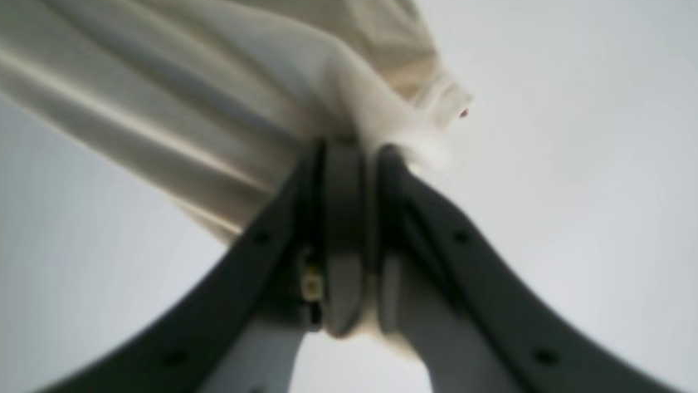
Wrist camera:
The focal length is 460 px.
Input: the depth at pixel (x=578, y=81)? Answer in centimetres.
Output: 35.1
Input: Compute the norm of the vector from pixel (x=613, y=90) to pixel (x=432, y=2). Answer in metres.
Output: 0.162
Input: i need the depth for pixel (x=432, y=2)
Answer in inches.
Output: 13.1
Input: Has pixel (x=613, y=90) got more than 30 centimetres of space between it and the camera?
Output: Yep
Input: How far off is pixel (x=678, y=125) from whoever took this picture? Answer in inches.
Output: 14.4
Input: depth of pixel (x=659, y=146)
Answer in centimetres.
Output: 36.2
